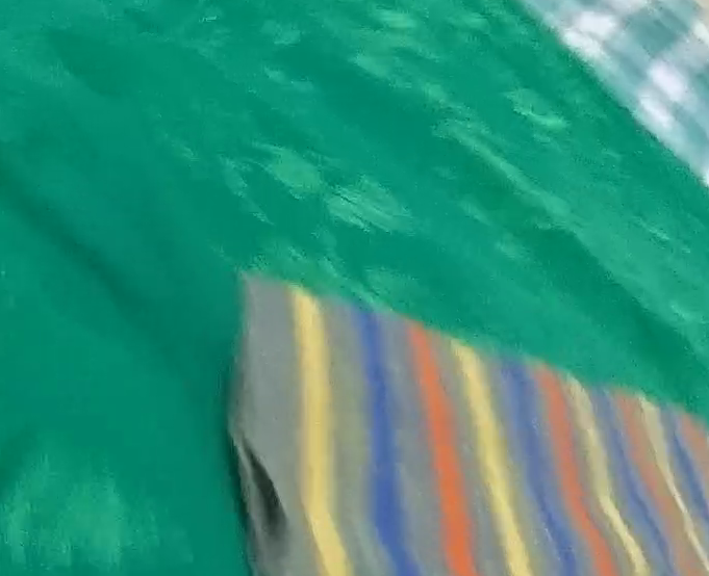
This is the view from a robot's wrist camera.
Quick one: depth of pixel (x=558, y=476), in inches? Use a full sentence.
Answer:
The camera sees pixel (x=558, y=476) at a depth of 9.8 inches.
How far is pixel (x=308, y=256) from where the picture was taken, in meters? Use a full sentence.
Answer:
Seen from the camera, pixel (x=308, y=256) lies at a depth of 0.237 meters.
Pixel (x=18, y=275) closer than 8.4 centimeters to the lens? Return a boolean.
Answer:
False
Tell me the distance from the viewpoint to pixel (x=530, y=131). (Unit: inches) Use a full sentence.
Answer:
From the lens, pixel (x=530, y=131) is about 18.5 inches away.
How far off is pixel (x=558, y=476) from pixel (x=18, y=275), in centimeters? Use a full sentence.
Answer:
The segment joining pixel (x=18, y=275) and pixel (x=558, y=476) has a length of 21.6 centimeters.
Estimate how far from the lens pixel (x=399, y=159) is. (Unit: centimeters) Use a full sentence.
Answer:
The range from the camera to pixel (x=399, y=159) is 31.9 centimeters.
